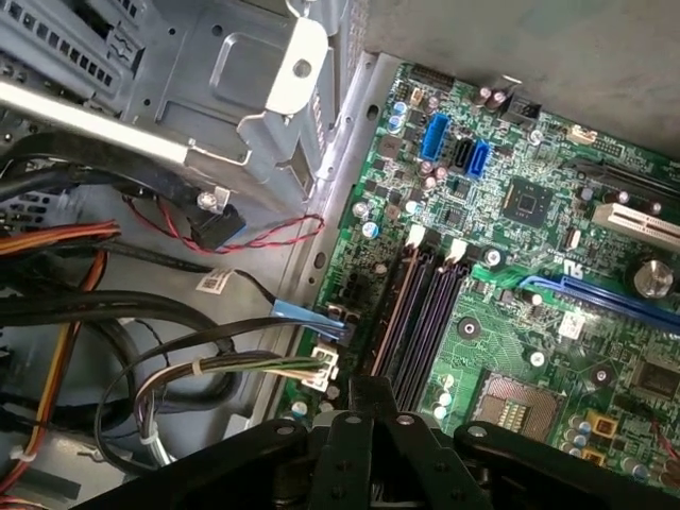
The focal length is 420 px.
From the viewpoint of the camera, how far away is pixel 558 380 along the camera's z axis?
220mm

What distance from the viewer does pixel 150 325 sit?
0.22 metres

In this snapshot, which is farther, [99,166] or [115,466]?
[115,466]

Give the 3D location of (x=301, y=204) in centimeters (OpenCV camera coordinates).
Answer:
(-1.8, -2.6, 19.5)

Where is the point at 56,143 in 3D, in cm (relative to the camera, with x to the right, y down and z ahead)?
(-8.6, -3.5, 12.6)

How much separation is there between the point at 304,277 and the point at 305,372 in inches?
2.34

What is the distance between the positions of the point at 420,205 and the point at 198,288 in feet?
0.39

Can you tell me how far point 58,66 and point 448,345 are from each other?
0.22 meters

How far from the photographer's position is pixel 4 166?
129 mm

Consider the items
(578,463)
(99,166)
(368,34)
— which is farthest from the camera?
(368,34)

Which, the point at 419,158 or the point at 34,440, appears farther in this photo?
the point at 419,158

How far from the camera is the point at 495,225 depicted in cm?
21.7

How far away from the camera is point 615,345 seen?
220mm

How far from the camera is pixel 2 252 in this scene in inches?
6.28

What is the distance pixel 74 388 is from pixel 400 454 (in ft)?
0.68

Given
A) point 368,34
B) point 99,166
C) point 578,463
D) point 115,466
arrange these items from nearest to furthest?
point 578,463, point 99,166, point 115,466, point 368,34

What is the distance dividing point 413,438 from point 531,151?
6.72 inches

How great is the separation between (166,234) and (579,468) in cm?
19.3

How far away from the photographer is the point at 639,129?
0.671 ft

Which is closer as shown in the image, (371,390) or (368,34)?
(371,390)

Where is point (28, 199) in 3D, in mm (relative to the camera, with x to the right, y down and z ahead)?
(-155, -30, 206)

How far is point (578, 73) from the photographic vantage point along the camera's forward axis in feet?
0.59

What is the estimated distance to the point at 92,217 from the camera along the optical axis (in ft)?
0.75
